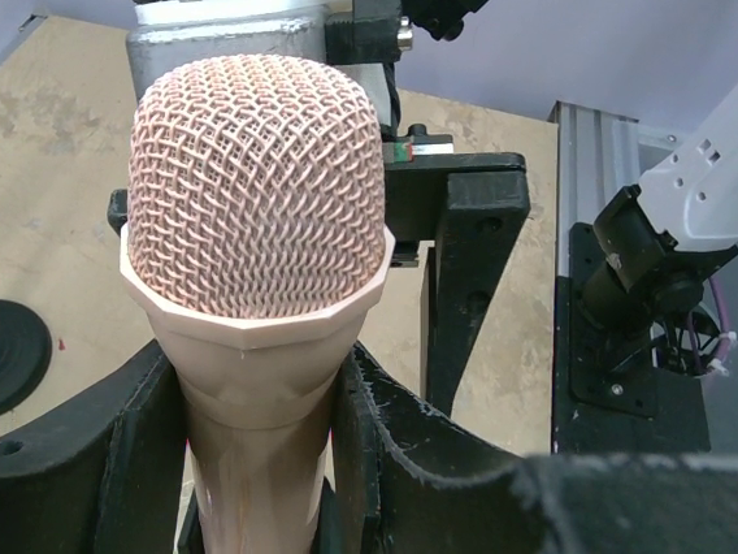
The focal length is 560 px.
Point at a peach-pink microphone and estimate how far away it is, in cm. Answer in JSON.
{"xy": [256, 241], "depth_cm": 8.2}
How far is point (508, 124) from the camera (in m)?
0.687
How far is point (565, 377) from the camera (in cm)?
48.8
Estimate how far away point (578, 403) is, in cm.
47.5
